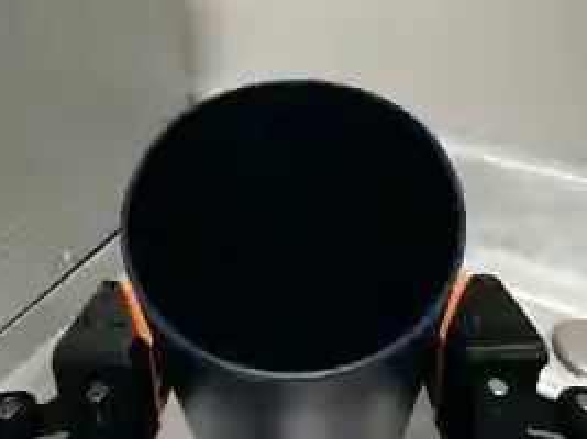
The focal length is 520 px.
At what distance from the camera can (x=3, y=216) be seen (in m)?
0.35

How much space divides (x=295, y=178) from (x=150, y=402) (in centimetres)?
7.4

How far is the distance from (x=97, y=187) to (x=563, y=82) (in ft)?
1.24

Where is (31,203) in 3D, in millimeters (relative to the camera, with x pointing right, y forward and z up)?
(-183, 369, 12)

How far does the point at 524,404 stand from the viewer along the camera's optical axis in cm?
12.8

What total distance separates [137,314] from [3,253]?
275mm

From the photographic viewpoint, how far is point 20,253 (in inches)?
14.74

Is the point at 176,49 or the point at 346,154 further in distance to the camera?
the point at 176,49

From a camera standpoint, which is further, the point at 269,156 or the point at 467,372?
the point at 269,156

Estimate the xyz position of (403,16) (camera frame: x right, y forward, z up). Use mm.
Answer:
(92, 422, 169)

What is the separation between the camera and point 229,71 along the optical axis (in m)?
0.53

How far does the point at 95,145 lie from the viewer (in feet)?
1.34

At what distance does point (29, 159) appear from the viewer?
0.35 meters

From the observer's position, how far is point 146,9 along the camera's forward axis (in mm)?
407

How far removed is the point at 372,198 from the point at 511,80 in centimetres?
31.4

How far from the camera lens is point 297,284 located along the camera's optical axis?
196mm

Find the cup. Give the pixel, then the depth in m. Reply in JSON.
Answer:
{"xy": [295, 314], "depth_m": 0.208}
